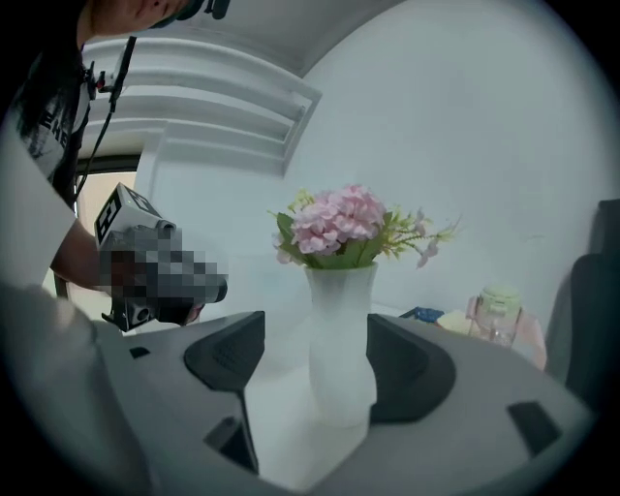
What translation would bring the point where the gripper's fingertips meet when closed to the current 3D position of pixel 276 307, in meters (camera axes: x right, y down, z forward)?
(-0.138, 0.193, 0.440)

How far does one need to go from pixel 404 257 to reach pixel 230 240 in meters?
0.956

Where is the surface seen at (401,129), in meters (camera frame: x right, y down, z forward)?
(0.327, -0.431, 0.409)

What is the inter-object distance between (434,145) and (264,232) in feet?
3.423

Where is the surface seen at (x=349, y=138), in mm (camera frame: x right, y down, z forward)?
(172, -514, 600)

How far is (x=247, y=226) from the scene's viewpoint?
3.131ft

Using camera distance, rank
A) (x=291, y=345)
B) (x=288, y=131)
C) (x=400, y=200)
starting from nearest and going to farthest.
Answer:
1. (x=291, y=345)
2. (x=400, y=200)
3. (x=288, y=131)

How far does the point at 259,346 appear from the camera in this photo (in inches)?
3.09

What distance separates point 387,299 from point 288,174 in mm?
1055

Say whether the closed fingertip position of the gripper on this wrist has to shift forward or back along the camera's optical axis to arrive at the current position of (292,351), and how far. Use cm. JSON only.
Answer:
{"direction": "forward", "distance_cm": 20.9}

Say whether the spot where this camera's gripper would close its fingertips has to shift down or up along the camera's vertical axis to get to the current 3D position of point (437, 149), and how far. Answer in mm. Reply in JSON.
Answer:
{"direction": "up", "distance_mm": 358}

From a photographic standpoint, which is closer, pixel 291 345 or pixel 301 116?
pixel 291 345

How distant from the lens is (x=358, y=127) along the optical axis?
1.805 feet

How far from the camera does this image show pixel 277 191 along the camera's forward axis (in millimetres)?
1106

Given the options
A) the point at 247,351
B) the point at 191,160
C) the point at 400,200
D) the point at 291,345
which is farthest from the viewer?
the point at 191,160

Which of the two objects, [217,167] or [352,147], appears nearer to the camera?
[352,147]

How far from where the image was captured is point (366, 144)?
534mm

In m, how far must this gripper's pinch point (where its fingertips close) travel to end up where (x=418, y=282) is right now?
0.481

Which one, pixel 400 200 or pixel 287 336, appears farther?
pixel 400 200

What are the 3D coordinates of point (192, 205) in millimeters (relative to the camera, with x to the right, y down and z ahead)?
(-741, -243, 733)

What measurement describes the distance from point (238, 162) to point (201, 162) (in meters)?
0.265

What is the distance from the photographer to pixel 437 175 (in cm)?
34.9

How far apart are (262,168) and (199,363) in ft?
4.059

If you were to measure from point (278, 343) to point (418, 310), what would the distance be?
42.6 centimetres

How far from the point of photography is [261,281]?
60.6cm

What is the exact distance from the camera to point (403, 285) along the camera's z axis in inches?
18.14

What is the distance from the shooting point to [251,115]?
852mm
